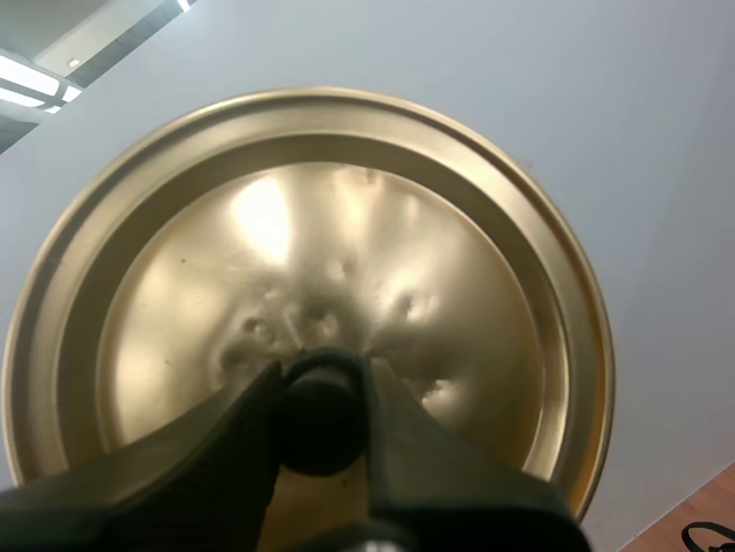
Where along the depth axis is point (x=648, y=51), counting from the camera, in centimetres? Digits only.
43.5

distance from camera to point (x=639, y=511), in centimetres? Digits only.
57.5

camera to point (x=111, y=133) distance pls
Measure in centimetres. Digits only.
37.0

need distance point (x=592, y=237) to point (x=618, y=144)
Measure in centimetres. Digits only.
9.7

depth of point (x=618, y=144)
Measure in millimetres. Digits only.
451

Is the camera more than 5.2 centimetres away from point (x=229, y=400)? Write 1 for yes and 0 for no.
1

